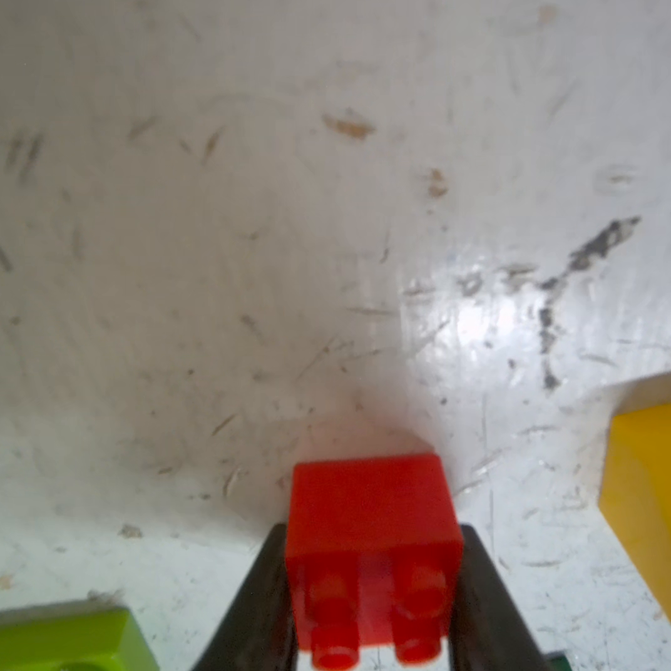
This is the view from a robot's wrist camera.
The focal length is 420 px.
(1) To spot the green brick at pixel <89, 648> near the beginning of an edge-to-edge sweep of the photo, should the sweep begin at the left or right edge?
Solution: Left
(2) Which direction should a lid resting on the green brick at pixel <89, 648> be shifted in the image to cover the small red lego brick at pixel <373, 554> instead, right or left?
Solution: Right
